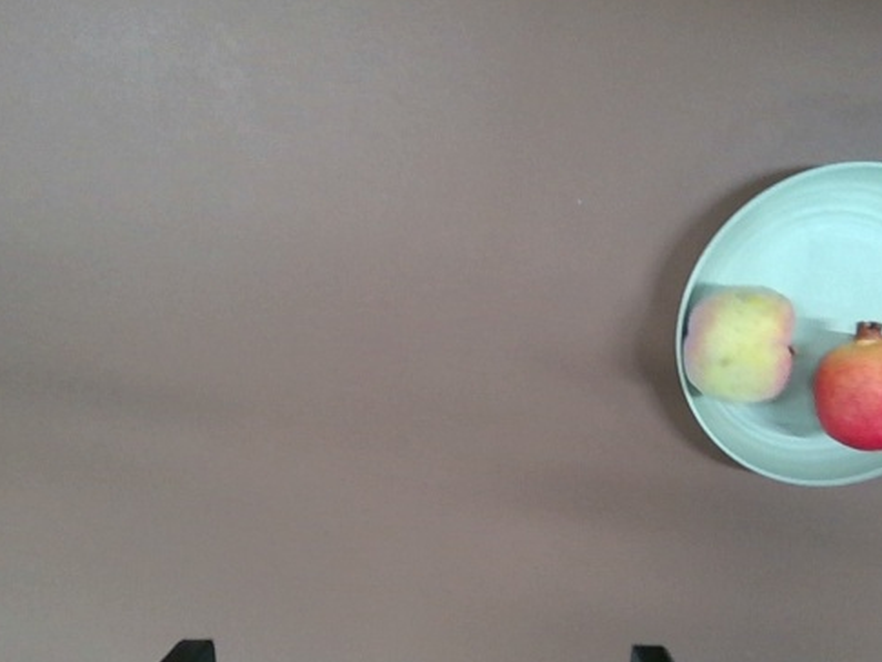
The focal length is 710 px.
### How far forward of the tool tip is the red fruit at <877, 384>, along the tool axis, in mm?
272

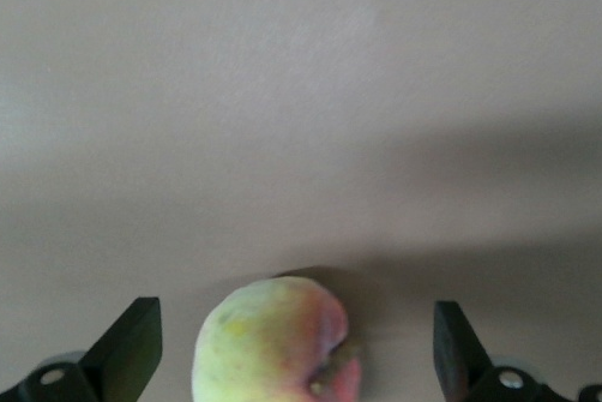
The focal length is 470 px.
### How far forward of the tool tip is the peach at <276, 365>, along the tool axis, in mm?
20

